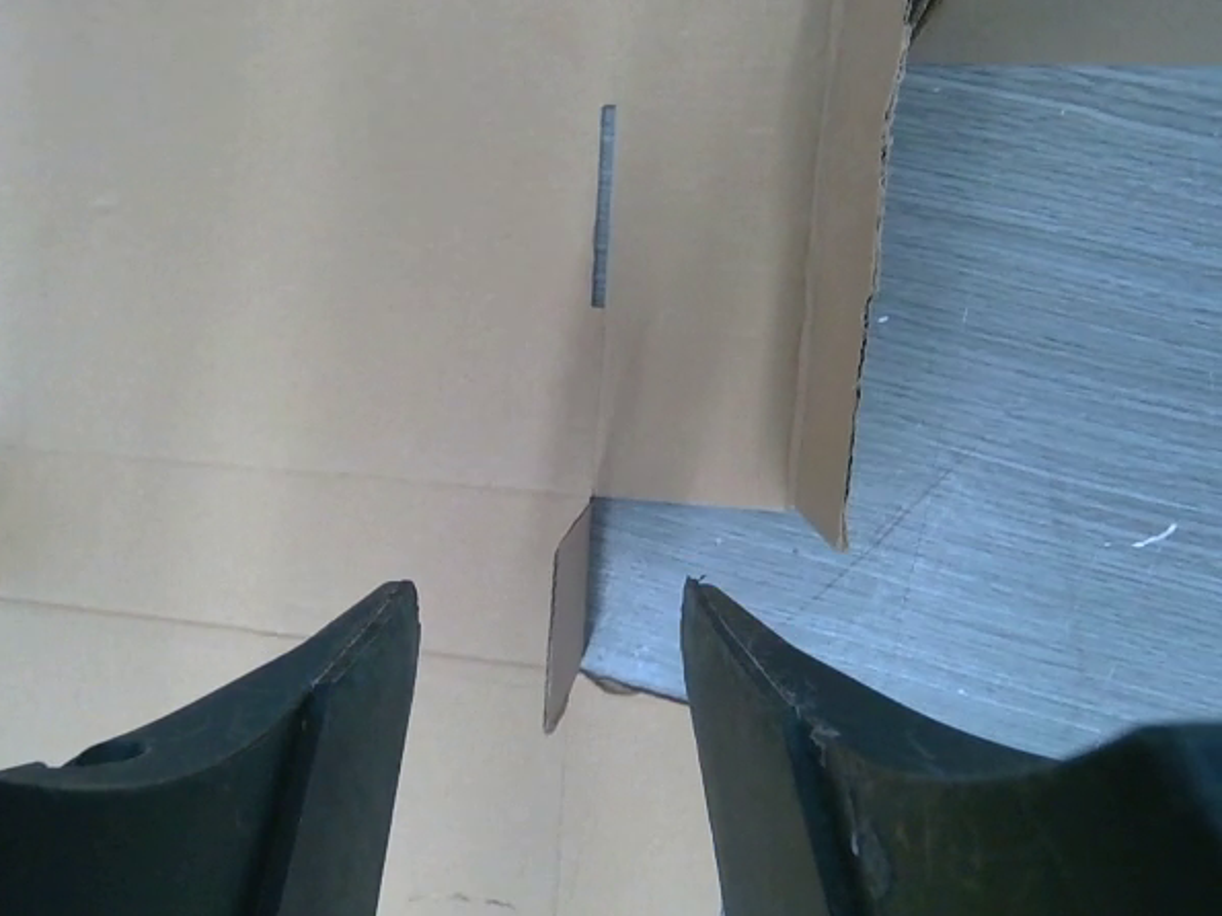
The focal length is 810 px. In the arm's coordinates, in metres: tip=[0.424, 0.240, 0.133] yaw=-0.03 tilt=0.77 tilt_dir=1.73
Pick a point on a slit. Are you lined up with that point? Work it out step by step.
Slit: pixel (602, 200)
Going straight down, the gripper lands at: (613, 509)
Error right in the image: about -0.003 m
Error up in the image: about 0.097 m
Image right, in the arm's axes = (cos(yaw), sin(yaw)) = (cos(-0.03), sin(-0.03)) = (1.000, -0.030)
Image up, in the arm's axes = (-sin(yaw), cos(yaw)) = (0.030, 1.000)
Move = error right * image right + error up * image up = -0.003 * (1.000, -0.030) + 0.097 * (0.030, 1.000) = (0.000, 0.097) m
Target = tip + move = (0.424, 0.240) + (0.000, 0.097) = (0.424, 0.337) m
Length of the move = sqrt(0.000^2 + 0.097^2) = 0.097 m
Lined up (within 0.02 m)? 0.097 >= 0.02, so no
